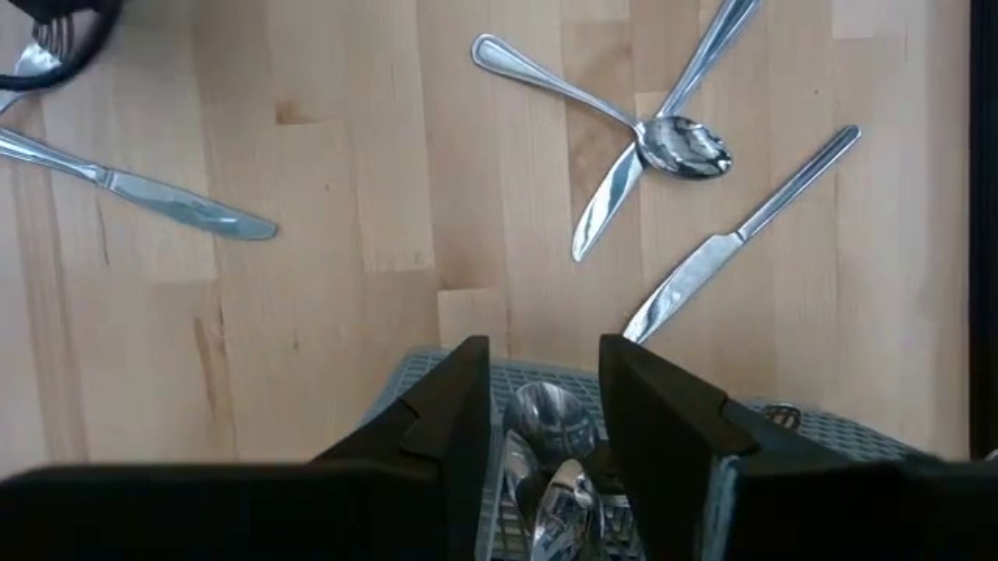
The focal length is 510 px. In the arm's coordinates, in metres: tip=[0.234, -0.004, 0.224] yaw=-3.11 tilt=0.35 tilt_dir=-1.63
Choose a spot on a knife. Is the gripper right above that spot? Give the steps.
Knife: pixel (735, 239)
Spot straight below the gripper: (501, 299)
Gap right in the image ≈ 0.159 m
Gap up in the image ≈ 0.042 m
Image right, in the arm's axes = (cos(yaw), sin(yaw)) = (cos(-3.11), sin(-3.11)) = (-1.000, -0.032)
Image up, in the arm's axes = (-sin(yaw), cos(yaw)) = (0.032, -1.000)
Move = gap right × image right + gap up × image up = 0.159 × (-1.000, -0.032) + 0.042 × (0.032, -1.000) = (-0.158, -0.047) m
Target = tip + move = (0.234, -0.004) + (-0.158, -0.047) = (0.076, -0.051) m
Length of the move = √((-0.158)² + (-0.047)²) = 0.165 m
Lined up (within 0.02 m)? 0.165 ≥ 0.02, so no
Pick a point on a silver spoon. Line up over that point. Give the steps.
Silver spoon: pixel (663, 141)
Spot straight below the gripper: (501, 299)
Gap right in the image ≈ 0.101 m
Gap up in the image ≈ 0.103 m
Image right, in the arm's axes = (cos(yaw), sin(yaw)) = (cos(-3.11), sin(-3.11)) = (-1.000, -0.032)
Image up, in the arm's axes = (-sin(yaw), cos(yaw)) = (0.032, -1.000)
Move = gap right × image right + gap up × image up = 0.101 × (-1.000, -0.032) + 0.103 × (0.032, -1.000) = (-0.098, -0.106) m
Target = tip + move = (0.234, -0.004) + (-0.098, -0.106) = (0.136, -0.110) m
Length of the move = √((-0.098)² + (-0.106)²) = 0.144 m
Lined up already (within 0.02 m)? 0.144 ≥ 0.02, so no
